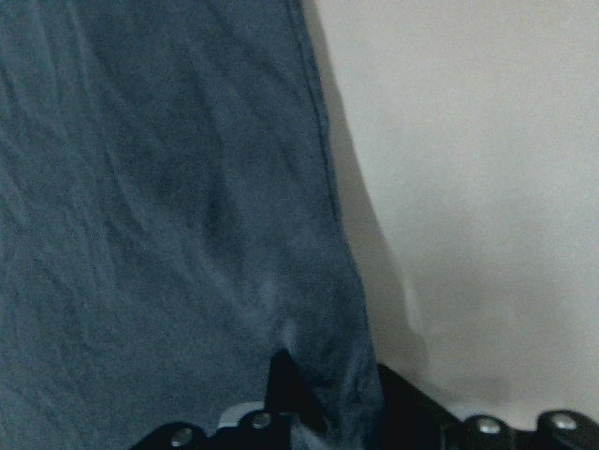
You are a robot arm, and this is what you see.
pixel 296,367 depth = 14.4 cm.
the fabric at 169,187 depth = 14.8 cm.
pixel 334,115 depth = 14.1 cm.
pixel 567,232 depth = 13.0 cm.
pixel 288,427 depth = 10.4 cm.
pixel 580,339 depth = 13.5 cm.
